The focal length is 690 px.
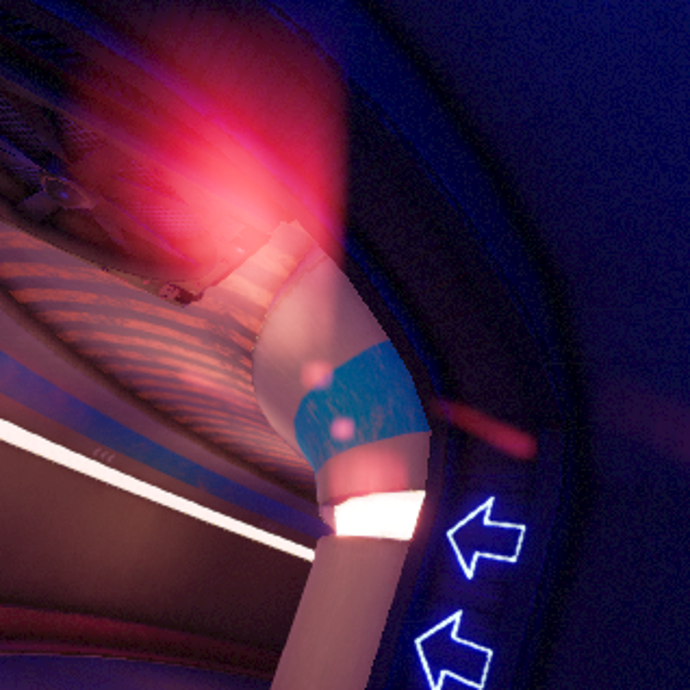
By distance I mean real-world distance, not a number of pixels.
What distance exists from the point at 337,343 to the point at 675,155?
7.03 m

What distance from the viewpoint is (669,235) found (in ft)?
20.3

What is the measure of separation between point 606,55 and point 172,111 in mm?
4979

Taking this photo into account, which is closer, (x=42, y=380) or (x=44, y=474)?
(x=42, y=380)

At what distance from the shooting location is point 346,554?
524 inches

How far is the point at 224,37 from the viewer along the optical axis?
748 cm

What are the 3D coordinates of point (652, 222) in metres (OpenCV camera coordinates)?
(2.68, -1.03, 6.26)

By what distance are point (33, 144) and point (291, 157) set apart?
4.88 meters

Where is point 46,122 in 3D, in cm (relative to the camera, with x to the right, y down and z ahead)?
(-416, -302, 987)

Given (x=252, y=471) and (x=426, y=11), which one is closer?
(x=426, y=11)

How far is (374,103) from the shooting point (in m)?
6.83

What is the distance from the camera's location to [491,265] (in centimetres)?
720

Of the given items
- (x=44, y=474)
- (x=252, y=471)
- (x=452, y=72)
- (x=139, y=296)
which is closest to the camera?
(x=452, y=72)

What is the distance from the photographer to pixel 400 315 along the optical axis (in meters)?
9.10

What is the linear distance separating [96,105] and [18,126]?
271cm

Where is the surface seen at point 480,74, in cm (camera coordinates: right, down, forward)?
(125, -246, 673)

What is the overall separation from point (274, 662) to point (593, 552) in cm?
4222

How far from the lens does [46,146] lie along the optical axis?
10873 millimetres

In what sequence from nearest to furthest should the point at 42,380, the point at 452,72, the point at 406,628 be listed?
1. the point at 452,72
2. the point at 406,628
3. the point at 42,380

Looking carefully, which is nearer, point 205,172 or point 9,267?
point 205,172

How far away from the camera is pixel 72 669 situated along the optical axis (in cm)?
2765

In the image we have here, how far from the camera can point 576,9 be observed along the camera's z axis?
18.9 ft

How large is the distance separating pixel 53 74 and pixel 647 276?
708 centimetres
